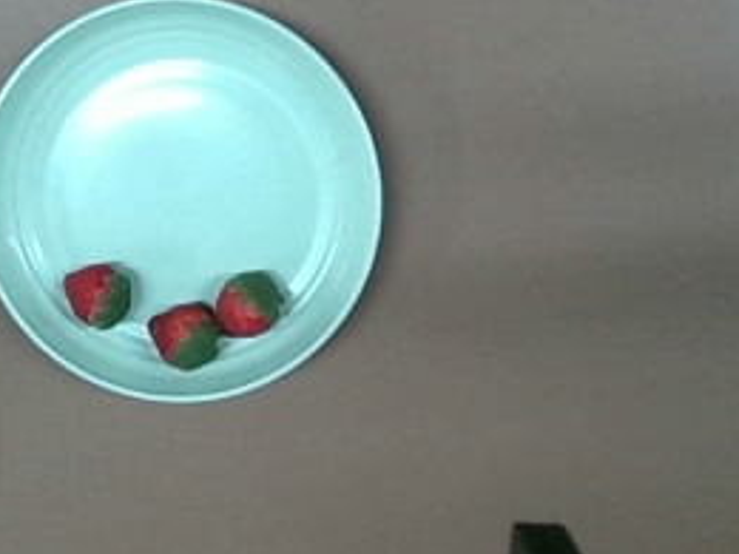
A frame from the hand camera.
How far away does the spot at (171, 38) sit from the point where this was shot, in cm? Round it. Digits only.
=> 52
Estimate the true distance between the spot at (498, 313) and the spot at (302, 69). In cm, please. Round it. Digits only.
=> 16
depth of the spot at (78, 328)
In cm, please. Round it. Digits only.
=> 55
